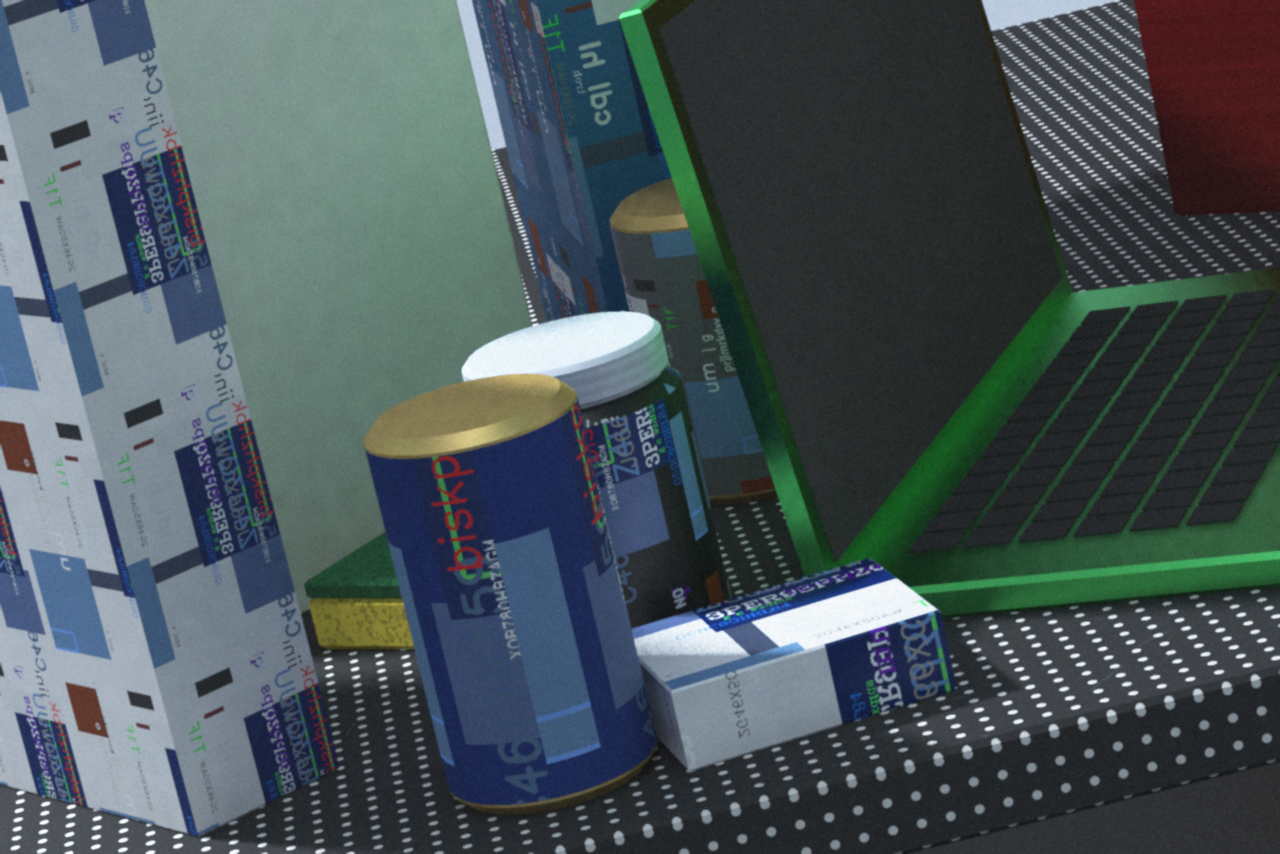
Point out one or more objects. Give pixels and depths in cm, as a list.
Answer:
- box (790,662): 132.6 cm

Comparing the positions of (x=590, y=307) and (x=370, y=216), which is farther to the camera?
(x=590, y=307)

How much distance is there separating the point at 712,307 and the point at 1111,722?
308 millimetres

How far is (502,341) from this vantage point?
143.1 cm

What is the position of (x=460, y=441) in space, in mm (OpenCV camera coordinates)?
(-53, 4, 1286)

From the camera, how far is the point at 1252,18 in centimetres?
178.2

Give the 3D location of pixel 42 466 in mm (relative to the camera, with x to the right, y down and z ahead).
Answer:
(-186, 12, 1360)

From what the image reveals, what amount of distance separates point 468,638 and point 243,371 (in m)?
0.272

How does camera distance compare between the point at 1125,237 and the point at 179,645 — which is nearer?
the point at 179,645

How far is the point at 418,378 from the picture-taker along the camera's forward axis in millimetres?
1581

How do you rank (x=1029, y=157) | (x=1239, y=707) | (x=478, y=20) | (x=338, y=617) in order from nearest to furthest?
(x=1239, y=707), (x=338, y=617), (x=1029, y=157), (x=478, y=20)

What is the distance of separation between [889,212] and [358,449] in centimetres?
21.0

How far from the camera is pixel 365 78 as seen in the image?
1.555 meters

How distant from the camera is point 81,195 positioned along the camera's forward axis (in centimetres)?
132.1

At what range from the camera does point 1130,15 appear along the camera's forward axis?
7.381 ft

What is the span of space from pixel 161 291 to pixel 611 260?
0.342 m

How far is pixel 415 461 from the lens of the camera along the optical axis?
4.232ft

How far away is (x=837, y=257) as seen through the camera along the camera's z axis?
1.482m
